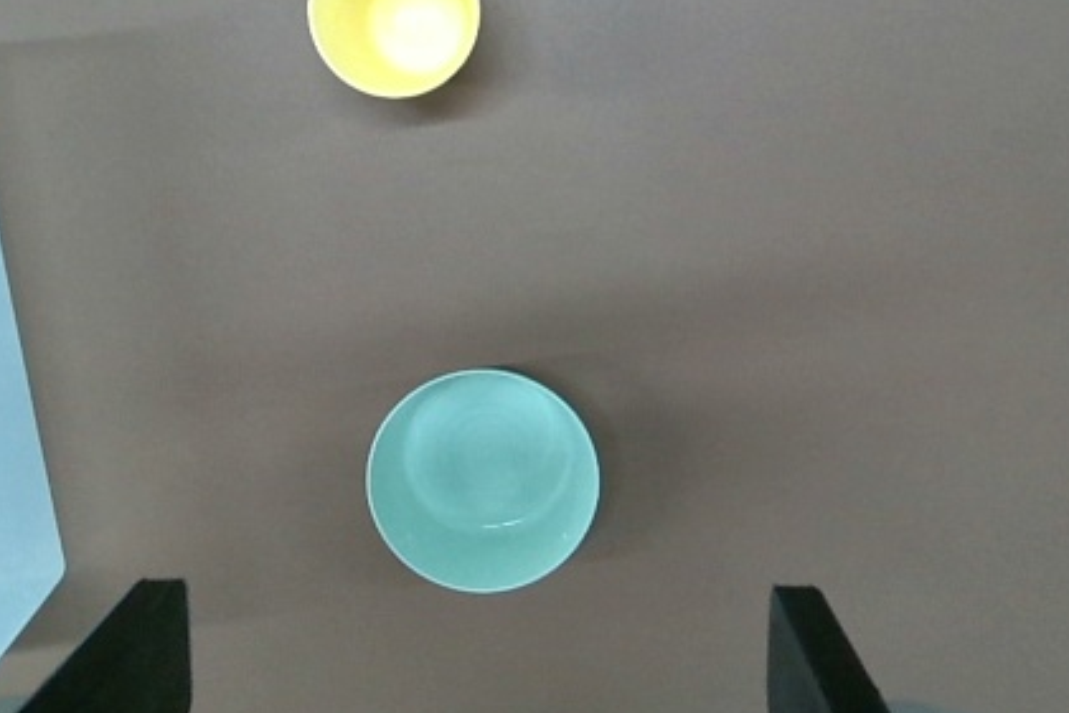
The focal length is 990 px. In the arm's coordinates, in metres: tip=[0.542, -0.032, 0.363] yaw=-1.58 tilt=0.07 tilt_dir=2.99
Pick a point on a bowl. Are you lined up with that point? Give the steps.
Bowl: pixel (483, 470)
Going straight down, the gripper lands at: (533, 238)
Error right in the image ≈ -0.031 m
Error up in the image ≈ -0.129 m
Image right, in the arm's axes = (cos(yaw), sin(yaw)) = (cos(-1.58), sin(-1.58)) = (-0.009, -1.000)
Image up, in the arm's axes = (-sin(yaw), cos(yaw)) = (1.000, -0.009)
Move = error right · image right + error up · image up = -0.031 · (-0.009, -1.000) + (-0.129) · (1.000, -0.009) = (-0.129, 0.032) m
New position = tip + move = (0.542, -0.032) + (-0.129, 0.032) = (0.413, 0.000) m
Distance to move = √((-0.129)² + 0.032²) = 0.133 m
Lined up (within 0.02 m)? 0.133 ≥ 0.02, so no
